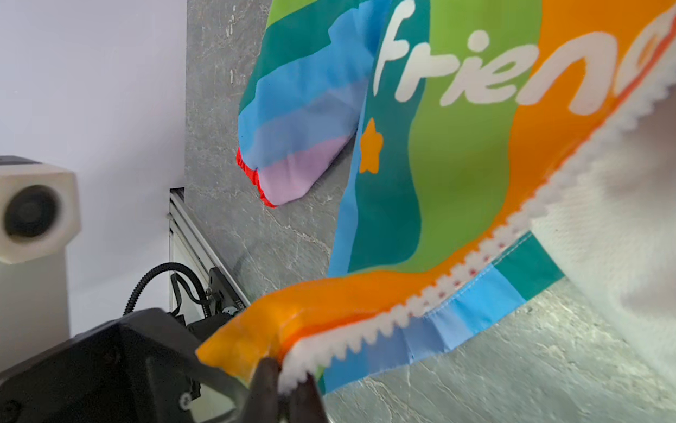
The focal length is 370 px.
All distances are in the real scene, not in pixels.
Operator: Judging from the image, how far is the point at (13, 107) from the point at (298, 135)?
Robot: 45.8 cm
Operator: Judging from the image, how far is the point at (267, 50) from the point at (17, 375)?
Robot: 25.4 cm
Operator: Judging from the image, how far is the point at (128, 284) from the point at (41, 141)?
Robot: 29.9 cm
Operator: Find the depth of the point at (471, 377).
Robot: 22.4 cm
Operator: Is the point at (267, 50) in front of the point at (128, 284), as seen from the camera? Answer yes or no.
Robot: yes
